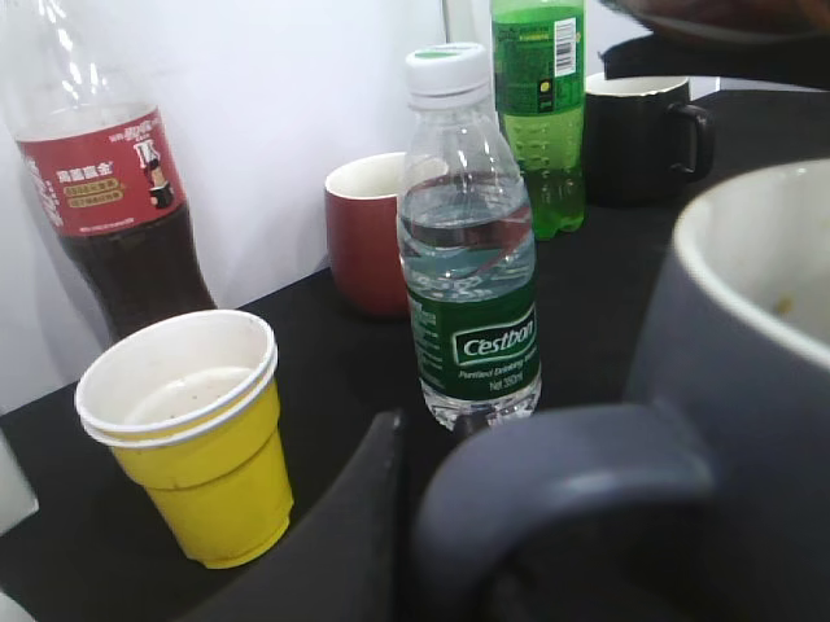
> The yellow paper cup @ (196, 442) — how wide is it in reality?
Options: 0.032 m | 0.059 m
0.059 m
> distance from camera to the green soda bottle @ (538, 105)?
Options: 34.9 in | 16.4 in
16.4 in
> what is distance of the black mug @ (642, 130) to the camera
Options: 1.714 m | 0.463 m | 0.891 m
0.463 m
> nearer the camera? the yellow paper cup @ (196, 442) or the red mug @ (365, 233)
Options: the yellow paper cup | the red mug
the yellow paper cup
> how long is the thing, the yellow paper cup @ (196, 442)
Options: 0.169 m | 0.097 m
0.097 m
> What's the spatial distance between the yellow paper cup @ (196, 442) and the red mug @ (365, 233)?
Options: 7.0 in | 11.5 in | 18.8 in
7.0 in
